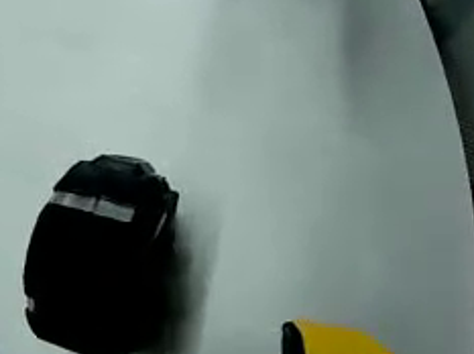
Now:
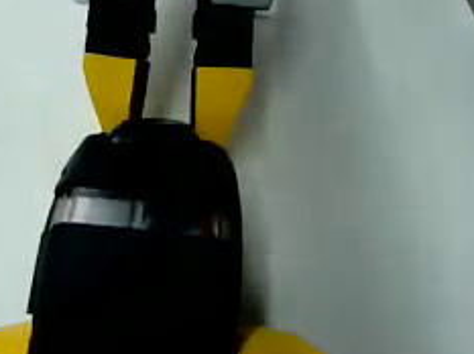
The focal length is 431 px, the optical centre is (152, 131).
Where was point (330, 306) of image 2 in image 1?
[255, 314]
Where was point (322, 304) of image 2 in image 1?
[248, 312]
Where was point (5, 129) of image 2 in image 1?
[41, 153]
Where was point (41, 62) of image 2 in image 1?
[75, 107]
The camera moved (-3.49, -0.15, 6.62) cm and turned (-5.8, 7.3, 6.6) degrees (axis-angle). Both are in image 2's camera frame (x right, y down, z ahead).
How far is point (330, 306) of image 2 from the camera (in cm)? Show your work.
Same point in image 1: (255, 314)
Lens distortion: too large to triangulate
Depth by eye ≈ 15.0 cm
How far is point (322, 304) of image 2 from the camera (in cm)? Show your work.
Same point in image 1: (248, 312)
Lens distortion: too large to triangulate
Depth by eye ≈ 15.1 cm
